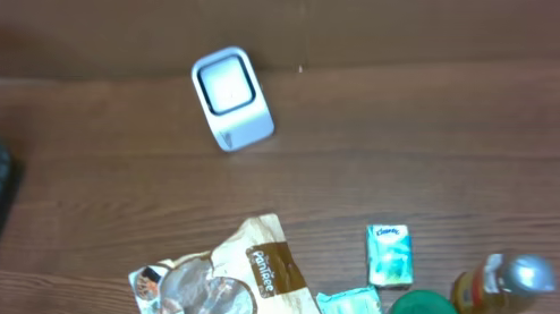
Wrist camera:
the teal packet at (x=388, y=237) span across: 2.0 inches
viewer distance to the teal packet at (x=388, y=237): 17.9 inches
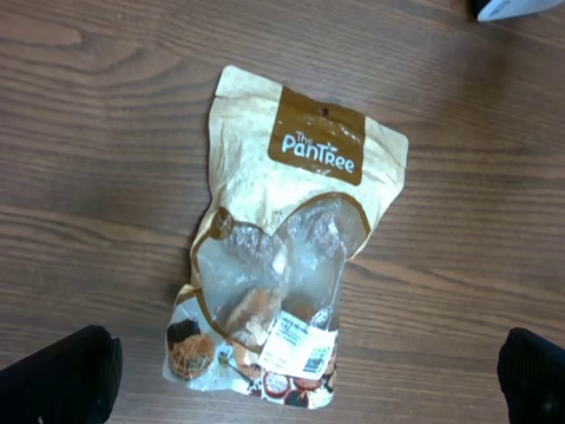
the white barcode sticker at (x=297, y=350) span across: 1.8 inches
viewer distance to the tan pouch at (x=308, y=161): 10.3 inches
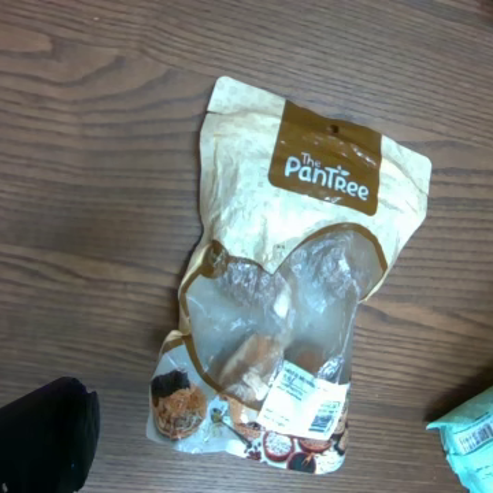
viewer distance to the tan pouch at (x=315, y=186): 10.3 inches
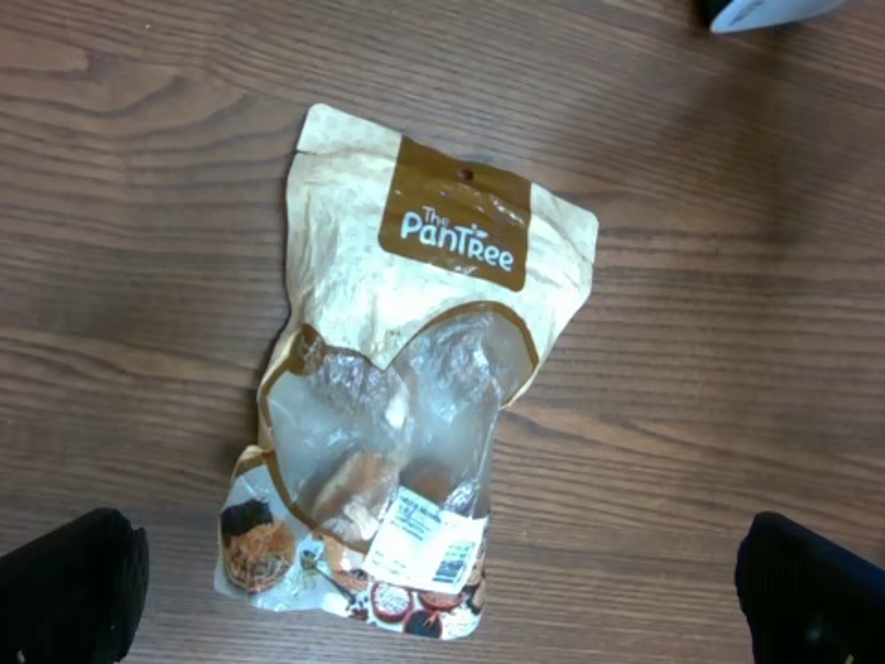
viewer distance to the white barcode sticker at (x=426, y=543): 10.5 inches
